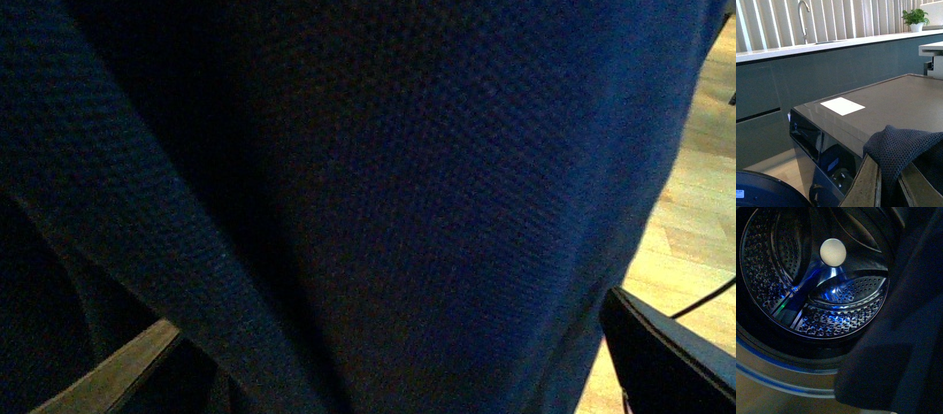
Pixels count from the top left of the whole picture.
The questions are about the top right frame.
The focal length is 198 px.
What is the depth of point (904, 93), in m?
0.609
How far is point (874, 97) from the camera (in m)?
0.594
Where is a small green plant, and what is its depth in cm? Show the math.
Position in the image: (916, 15)
Edge pixels: (914, 9), (917, 31)
Span in pixels = sqrt((917 - 914)^2 + (31 - 9)^2) = 22 px
Actual span: about 26.5 cm
Depth = focal length * actual span / span in pixels = 198 * 26.5 / 22 = 238.5 cm
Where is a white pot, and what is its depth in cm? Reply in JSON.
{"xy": [916, 27], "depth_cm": 241.5}
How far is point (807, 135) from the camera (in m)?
0.481
